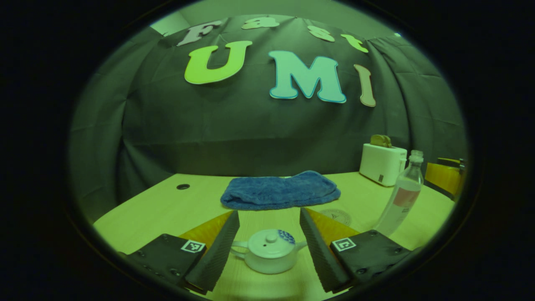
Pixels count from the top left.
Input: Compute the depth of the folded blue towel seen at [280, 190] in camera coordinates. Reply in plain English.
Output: It's about 38.9 cm away.
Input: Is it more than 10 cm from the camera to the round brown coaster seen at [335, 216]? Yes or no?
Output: yes
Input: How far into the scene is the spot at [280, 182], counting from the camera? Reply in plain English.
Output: Somewhere near 44.0 cm.
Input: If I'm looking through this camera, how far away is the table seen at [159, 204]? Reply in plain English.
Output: Close to 28.5 cm.
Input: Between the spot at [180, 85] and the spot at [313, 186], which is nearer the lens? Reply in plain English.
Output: Looks like the spot at [313, 186].
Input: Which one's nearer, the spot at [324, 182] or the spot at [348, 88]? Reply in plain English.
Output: I'd say the spot at [324, 182].
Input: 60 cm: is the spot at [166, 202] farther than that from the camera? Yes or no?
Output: no
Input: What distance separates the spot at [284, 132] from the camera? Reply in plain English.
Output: I'd say 55.7 cm.
